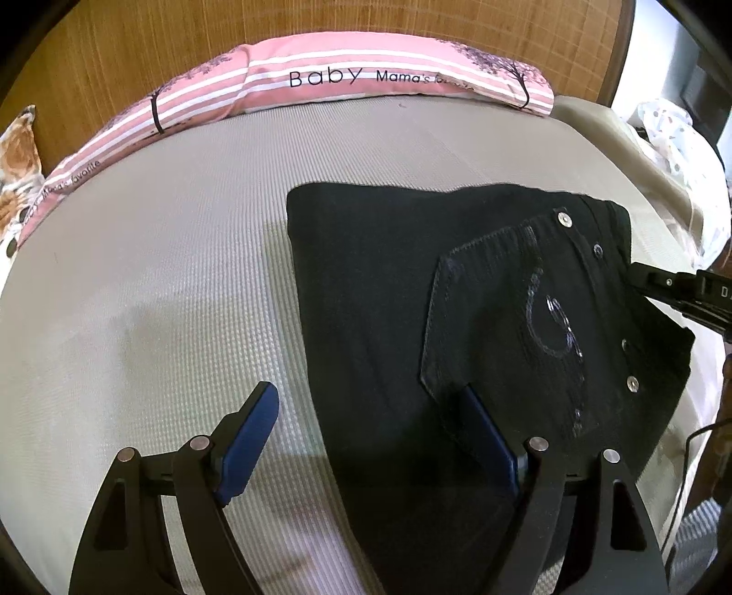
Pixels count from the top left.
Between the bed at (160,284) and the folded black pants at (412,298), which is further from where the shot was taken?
bed
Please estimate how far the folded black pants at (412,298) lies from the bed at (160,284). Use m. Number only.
0.173
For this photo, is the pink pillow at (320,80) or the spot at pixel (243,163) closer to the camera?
spot at pixel (243,163)
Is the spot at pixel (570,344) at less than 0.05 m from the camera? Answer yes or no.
No
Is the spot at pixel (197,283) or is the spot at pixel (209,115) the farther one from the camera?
spot at pixel (209,115)
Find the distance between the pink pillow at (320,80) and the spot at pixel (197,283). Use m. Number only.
0.302
